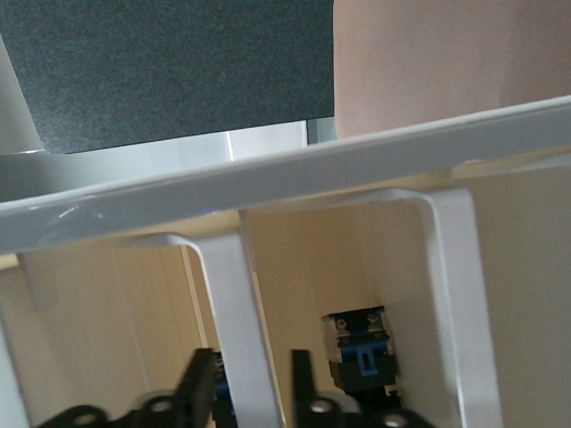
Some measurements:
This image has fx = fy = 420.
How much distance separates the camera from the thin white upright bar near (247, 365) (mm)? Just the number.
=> 115
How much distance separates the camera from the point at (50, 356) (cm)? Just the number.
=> 12.7
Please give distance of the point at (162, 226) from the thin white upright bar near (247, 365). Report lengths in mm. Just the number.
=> 44
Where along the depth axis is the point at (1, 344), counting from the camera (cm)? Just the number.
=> 10.9
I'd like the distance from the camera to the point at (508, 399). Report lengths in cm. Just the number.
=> 23.0
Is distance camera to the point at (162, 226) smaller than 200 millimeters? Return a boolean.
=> true
